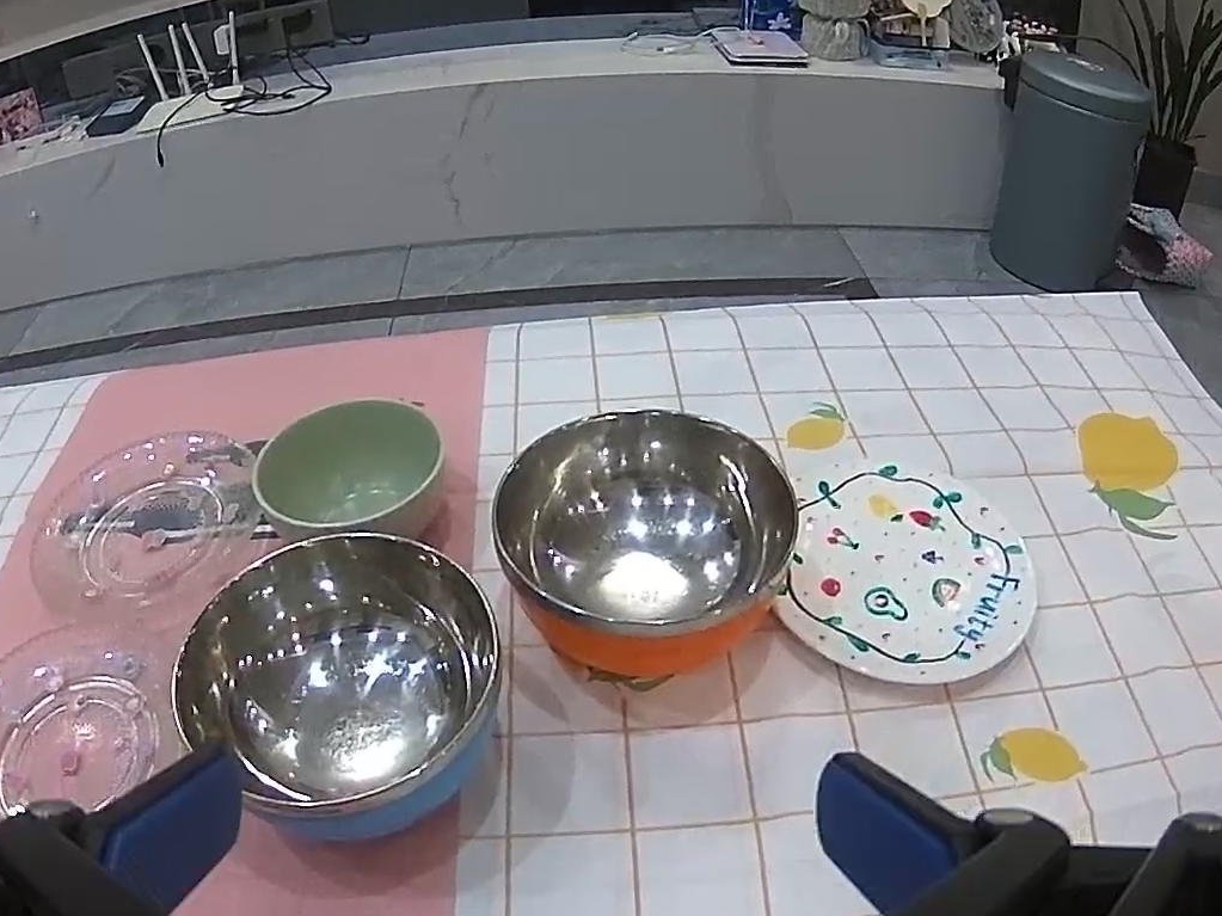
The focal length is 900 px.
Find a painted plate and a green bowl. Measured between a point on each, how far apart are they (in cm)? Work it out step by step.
Painted plate: pixel (912, 578), depth ≈ 41.7 cm
Green bowl: pixel (350, 471), depth ≈ 47.8 cm
Difference across the image ≈ 29.2 cm
Depth difference = 47.8 - 41.7 = 6.1 cm
Straight-line distance = √(difference across the image² + depth difference²) = √(29.2² + 6.1²) = 29.8 cm
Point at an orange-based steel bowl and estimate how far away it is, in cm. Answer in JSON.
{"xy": [643, 554], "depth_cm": 40.3}
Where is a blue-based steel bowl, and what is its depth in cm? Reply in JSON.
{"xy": [338, 674], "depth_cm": 36.7}
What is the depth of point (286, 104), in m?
1.408
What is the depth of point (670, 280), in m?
1.445
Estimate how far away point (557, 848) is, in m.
0.346
